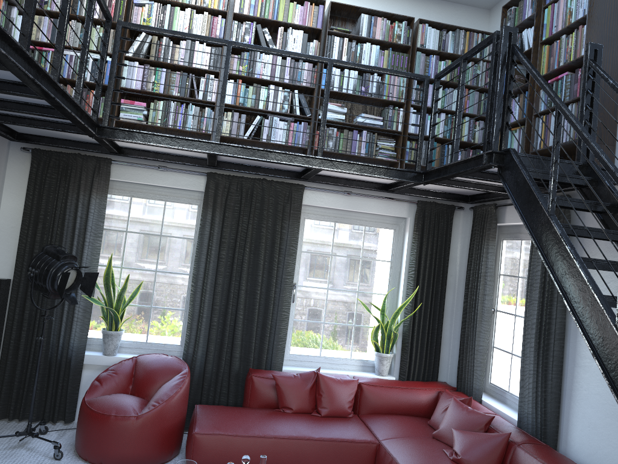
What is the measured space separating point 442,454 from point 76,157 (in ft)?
12.8

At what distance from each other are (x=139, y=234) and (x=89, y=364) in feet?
4.07

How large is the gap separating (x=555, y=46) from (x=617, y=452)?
2.81m

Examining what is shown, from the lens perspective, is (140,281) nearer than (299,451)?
No

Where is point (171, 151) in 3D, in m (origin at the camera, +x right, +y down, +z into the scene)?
(-1.26, -0.53, 4.88)

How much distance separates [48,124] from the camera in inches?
158

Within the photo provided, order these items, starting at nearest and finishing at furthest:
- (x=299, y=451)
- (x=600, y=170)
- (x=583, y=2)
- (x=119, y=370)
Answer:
(x=600, y=170) < (x=583, y=2) < (x=299, y=451) < (x=119, y=370)

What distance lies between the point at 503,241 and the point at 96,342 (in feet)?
13.0

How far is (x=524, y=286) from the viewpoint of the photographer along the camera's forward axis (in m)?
4.73

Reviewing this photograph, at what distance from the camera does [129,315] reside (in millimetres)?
5064

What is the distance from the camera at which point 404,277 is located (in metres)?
5.41

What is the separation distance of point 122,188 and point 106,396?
1892 millimetres

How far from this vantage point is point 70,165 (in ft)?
15.7

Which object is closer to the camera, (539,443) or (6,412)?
(539,443)

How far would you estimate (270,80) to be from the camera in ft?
16.3

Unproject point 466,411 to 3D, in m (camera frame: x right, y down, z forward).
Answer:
(1.24, 1.58, 4.21)

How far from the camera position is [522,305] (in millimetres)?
4722

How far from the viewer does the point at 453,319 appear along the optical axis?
5483 mm

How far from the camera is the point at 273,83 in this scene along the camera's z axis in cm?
504

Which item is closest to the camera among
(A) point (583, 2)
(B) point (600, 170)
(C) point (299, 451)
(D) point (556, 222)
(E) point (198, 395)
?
(D) point (556, 222)

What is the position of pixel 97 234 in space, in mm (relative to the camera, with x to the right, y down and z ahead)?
(-1907, 212, 4820)

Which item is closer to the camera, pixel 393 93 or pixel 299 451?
pixel 299 451

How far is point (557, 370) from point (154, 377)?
3138mm
